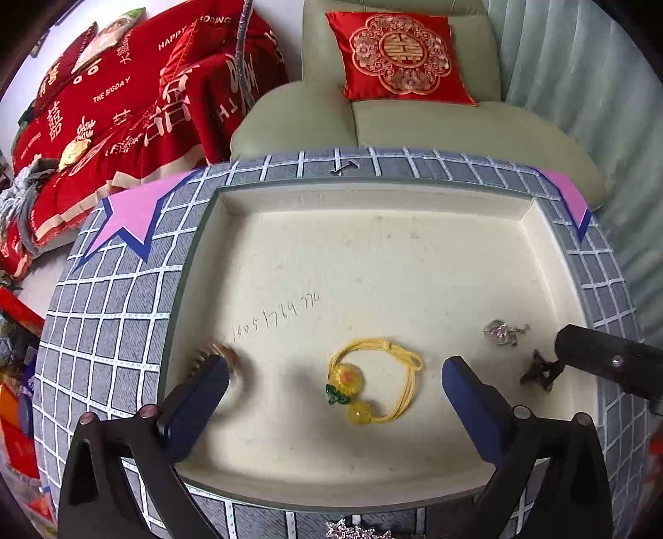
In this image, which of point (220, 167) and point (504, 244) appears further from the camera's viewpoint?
point (220, 167)

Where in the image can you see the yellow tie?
(373,373)

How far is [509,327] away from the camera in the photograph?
14.4 cm

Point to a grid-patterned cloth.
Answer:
(104, 332)

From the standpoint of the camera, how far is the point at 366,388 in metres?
0.138

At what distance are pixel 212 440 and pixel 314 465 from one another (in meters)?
0.064

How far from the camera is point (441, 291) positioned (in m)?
0.166

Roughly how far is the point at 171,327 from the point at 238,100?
2.036 feet

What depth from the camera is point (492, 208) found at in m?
0.191

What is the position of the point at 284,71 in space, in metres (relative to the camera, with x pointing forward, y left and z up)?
(0.882, 0.237, 1.000)

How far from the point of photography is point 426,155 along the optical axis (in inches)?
9.75

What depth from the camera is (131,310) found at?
6.65 inches

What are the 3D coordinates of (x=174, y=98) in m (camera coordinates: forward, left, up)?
(0.407, 0.389, 0.449)

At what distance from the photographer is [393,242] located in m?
0.187

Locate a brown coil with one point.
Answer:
(226, 353)

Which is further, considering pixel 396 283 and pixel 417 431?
pixel 396 283

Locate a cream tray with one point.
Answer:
(265, 232)

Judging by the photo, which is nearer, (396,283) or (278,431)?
(278,431)

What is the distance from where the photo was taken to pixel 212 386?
0.086 meters

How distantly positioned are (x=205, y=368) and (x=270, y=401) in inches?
2.39

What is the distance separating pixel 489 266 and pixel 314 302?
0.138 meters

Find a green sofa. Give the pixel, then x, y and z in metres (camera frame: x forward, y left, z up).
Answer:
(414,125), at (0.480, -0.182, 0.360)
